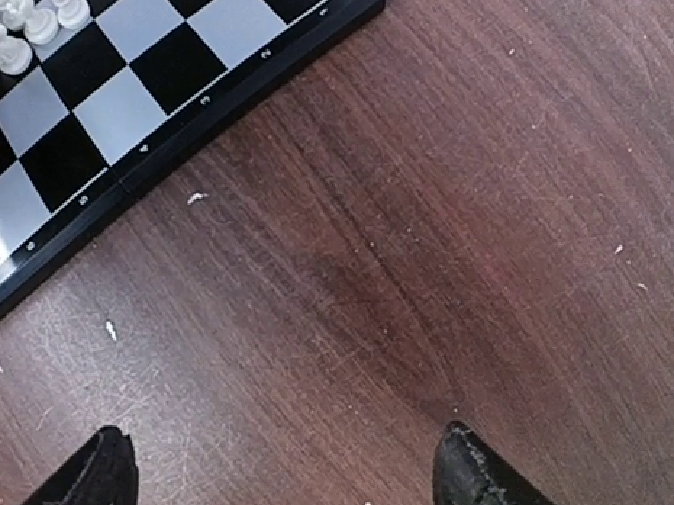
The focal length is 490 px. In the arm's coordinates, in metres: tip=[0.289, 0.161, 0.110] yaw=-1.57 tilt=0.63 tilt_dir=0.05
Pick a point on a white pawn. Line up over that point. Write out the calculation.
White pawn: at (71, 7)
Where the gripper would land: (292, 376)
Gap right in the image ≈ -0.095 m
Gap up in the image ≈ 0.159 m
Image right, in the arm's axes = (cos(yaw), sin(yaw)) = (cos(-1.57), sin(-1.57)) = (0.001, -1.000)
Image up, in the arm's axes = (-sin(yaw), cos(yaw)) = (1.000, 0.001)
Move = gap right · image right + gap up · image up = -0.095 · (0.001, -1.000) + 0.159 · (1.000, 0.001) = (0.159, 0.095) m
Goal = tip + move = (0.289, 0.161) + (0.159, 0.095) = (0.448, 0.256) m
Length of the move = √(0.159² + 0.095²) = 0.185 m
Lined up to begin with (within 0.02 m)? 0.185 ≥ 0.02, so no
